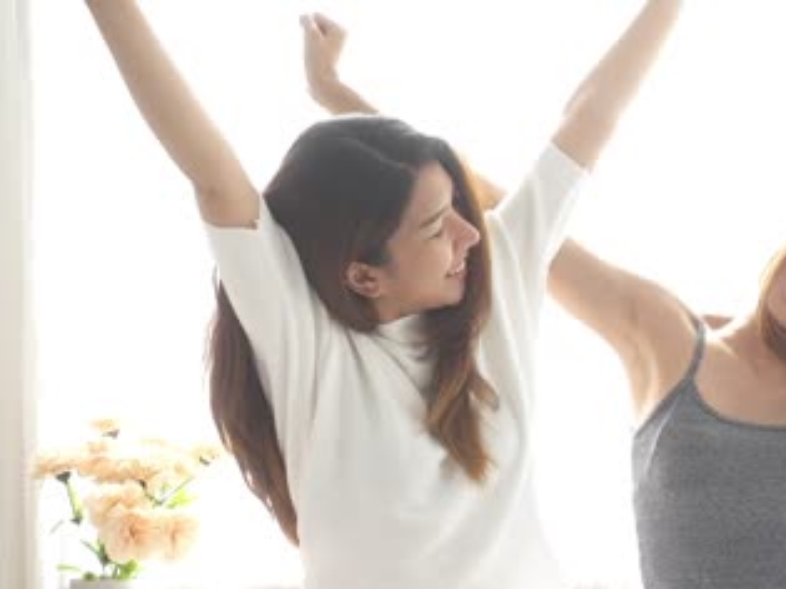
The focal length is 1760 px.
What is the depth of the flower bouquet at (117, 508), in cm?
273.6
